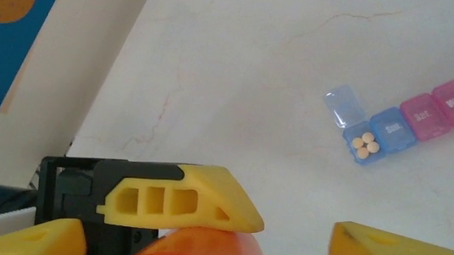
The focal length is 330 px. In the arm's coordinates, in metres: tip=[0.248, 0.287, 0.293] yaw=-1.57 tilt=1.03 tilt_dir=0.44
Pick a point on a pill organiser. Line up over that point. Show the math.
Pill organiser: pixel (407, 121)
Going straight down, the gripper lands at: (209, 237)
Error right in the image: about 0.049 m
Error up in the image: about 0.116 m
Image right, in the arm's axes = (cos(yaw), sin(yaw)) = (cos(-1.57), sin(-1.57)) = (0.001, -1.000)
Image up, in the arm's axes = (-sin(yaw), cos(yaw)) = (1.000, 0.001)
Move = error right * image right + error up * image up = 0.049 * (0.001, -1.000) + 0.116 * (1.000, 0.001) = (0.116, -0.049) m
New position = tip + move = (0.248, 0.287) + (0.116, -0.049) = (0.364, 0.238) m
Distance to move = sqrt(0.116^2 + (-0.049)^2) = 0.126 m
Lined up before moving (within 0.02 m)? 0.126 >= 0.02, so no
